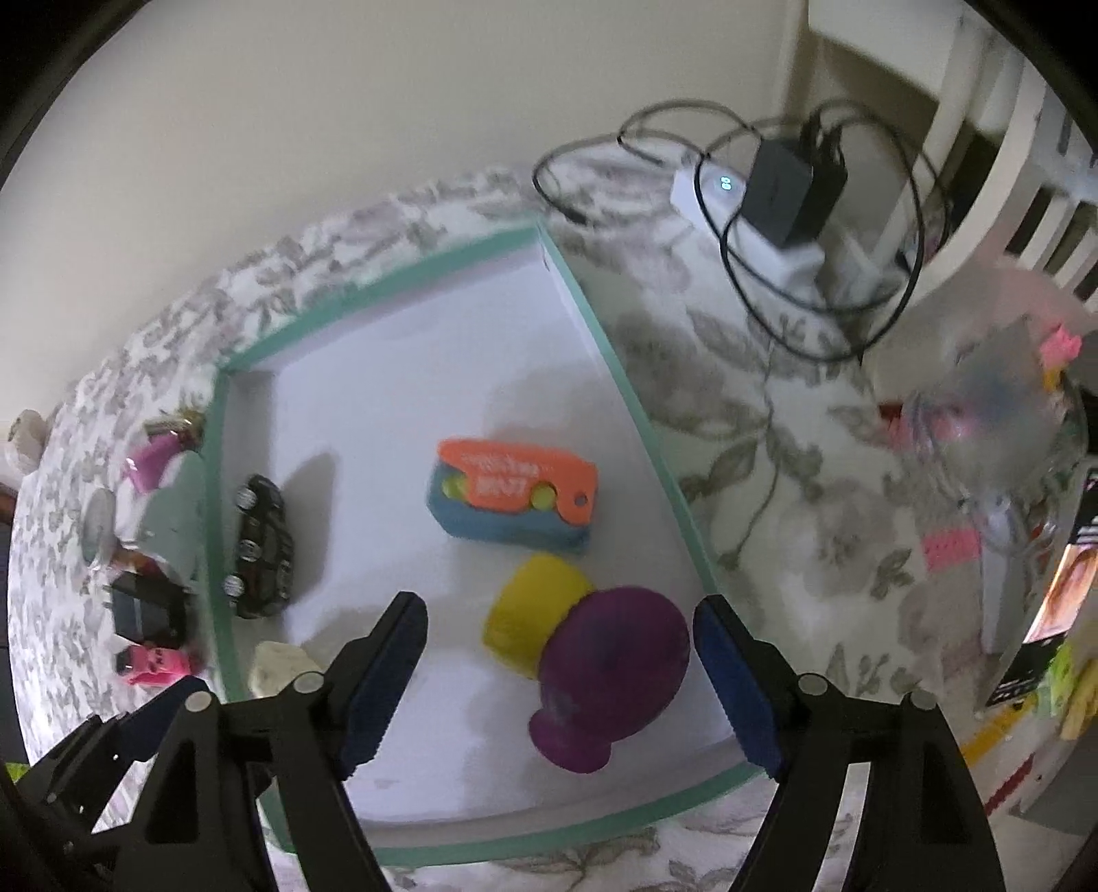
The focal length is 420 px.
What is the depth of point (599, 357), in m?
0.207
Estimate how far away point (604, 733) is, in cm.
11.2
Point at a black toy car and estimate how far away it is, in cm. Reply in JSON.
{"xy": [261, 549], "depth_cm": 16.5}
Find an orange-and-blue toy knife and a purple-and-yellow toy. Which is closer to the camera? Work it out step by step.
Orange-and-blue toy knife: pixel (515, 498), depth ≈ 16.7 cm
Purple-and-yellow toy: pixel (604, 659), depth ≈ 11.1 cm
Depths: 11.1 < 16.7
Closer to the camera: purple-and-yellow toy
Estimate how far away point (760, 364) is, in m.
0.206
